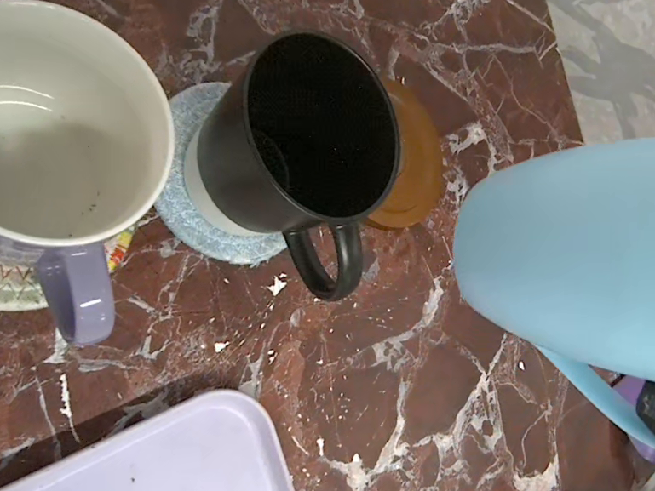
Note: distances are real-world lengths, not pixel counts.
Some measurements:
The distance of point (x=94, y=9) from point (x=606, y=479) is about 55.8 centimetres.
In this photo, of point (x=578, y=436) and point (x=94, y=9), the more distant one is point (x=578, y=436).
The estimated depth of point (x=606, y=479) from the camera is 52.9 centimetres.
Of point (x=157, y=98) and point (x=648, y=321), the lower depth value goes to point (x=648, y=321).
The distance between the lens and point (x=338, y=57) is 30.0 centimetres.
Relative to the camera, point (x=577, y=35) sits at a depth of 65.3 centimetres.
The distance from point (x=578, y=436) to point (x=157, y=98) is 46.6 centimetres.
